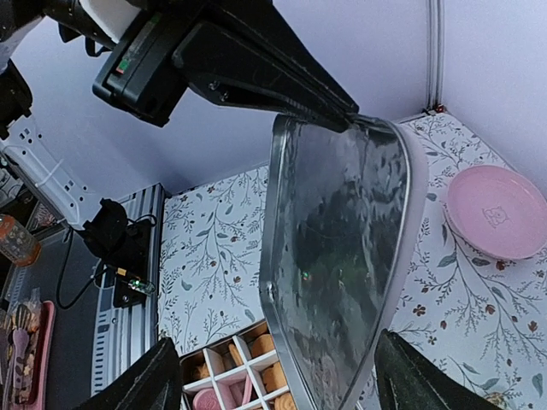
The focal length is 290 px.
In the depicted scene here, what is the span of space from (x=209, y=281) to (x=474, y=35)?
0.687m

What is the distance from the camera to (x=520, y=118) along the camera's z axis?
1.291ft

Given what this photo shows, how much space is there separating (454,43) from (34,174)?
2.682 ft

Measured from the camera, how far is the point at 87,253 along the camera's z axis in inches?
22.28

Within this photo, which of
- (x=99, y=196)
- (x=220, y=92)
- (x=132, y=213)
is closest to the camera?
(x=220, y=92)

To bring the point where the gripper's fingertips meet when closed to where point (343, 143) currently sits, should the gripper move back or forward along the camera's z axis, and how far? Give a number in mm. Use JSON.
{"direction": "forward", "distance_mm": 43}

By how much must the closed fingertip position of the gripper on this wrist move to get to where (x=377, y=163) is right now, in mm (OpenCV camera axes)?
(39, -68, 16)

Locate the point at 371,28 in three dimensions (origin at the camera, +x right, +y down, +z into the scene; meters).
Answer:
(0.203, -0.366, 0.513)

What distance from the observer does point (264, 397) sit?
0.878 ft

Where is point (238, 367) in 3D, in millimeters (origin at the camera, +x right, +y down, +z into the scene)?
(-42, 190, 299)

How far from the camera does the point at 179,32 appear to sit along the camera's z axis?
0.094 m

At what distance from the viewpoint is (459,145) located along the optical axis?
1.695 ft

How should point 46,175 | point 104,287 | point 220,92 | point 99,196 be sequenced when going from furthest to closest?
1. point 104,287
2. point 99,196
3. point 46,175
4. point 220,92

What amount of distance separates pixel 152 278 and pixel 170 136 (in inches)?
12.15

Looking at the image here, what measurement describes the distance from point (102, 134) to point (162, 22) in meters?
0.576

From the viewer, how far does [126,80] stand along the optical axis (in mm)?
96

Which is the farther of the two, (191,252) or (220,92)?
(191,252)

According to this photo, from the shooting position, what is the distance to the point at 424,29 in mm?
523

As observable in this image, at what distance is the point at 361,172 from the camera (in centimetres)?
12.1

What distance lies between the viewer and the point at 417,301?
1.128 ft

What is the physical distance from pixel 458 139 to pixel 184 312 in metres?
0.627

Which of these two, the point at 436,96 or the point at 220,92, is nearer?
the point at 220,92

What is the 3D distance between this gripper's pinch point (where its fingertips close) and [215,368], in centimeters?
27.1

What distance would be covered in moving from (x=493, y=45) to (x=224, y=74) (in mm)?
574

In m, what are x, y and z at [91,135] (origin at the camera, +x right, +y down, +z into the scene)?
(-0.409, -0.151, 0.550)

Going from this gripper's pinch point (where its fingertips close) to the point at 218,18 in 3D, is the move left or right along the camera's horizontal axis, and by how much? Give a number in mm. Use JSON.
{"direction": "left", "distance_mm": 24}
